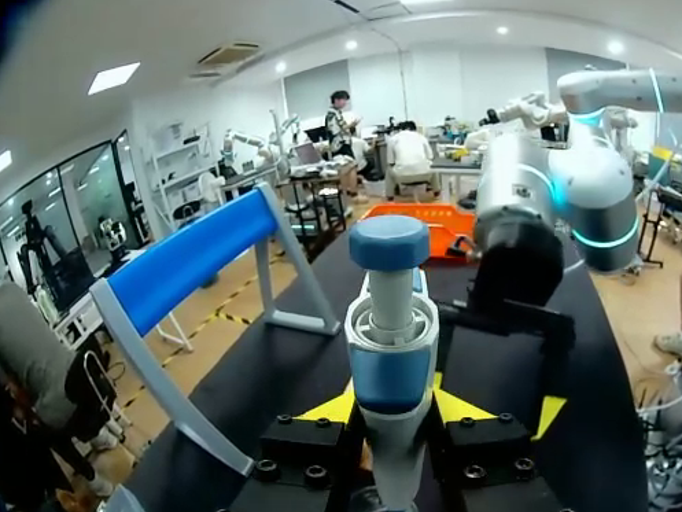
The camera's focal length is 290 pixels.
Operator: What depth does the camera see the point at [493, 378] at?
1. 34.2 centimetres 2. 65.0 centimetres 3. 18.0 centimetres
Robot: 1.
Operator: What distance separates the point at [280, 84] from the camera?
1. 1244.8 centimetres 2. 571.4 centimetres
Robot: 2.
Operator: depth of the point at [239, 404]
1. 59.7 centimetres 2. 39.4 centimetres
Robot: 2.
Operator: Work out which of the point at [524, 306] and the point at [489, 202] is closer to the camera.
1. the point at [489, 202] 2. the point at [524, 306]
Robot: 2.
